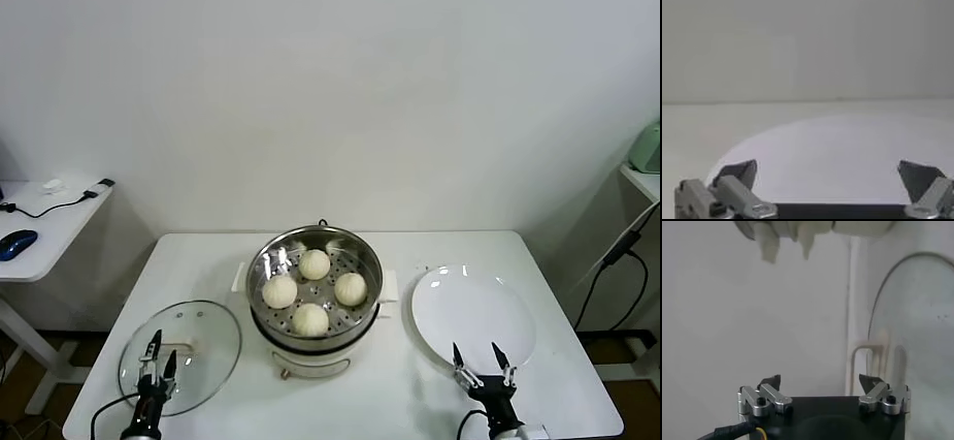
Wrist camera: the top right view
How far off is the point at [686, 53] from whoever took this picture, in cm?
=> around 65 cm
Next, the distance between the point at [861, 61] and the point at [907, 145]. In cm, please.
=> around 25 cm
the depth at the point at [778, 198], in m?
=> around 0.34 m
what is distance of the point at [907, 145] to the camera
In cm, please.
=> around 45 cm
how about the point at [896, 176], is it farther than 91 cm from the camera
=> no
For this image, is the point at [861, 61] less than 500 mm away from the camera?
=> no
